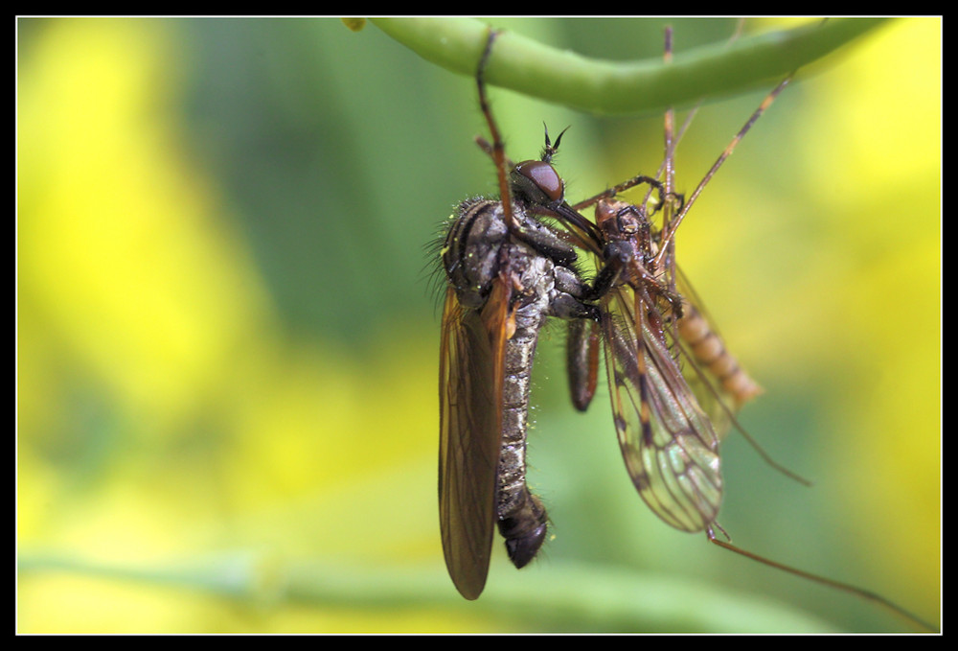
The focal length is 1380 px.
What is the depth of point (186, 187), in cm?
5.7
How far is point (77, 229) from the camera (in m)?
0.054
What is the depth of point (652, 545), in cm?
5.4
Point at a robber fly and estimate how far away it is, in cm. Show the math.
Position in the image: (496, 358)
Endpoints: (477, 595), (492, 32)
Size in pixels = √((492 − 477)² + (595 − 32)²) = 563 px
Actual size ≈ 1.8 cm
Distance = focal length × actual size / size in pixels = 1380 × 1.8 / 563 = 4.4 cm
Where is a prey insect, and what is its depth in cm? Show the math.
Position in the image: (657, 351)
Endpoints: (667, 30), (724, 547)
Size in pixels = √((724 − 667)² + (547 − 30)²) = 520 px
Actual size ≈ 1.7 cm
Distance = focal length × actual size / size in pixels = 1380 × 1.7 / 520 = 4.5 cm
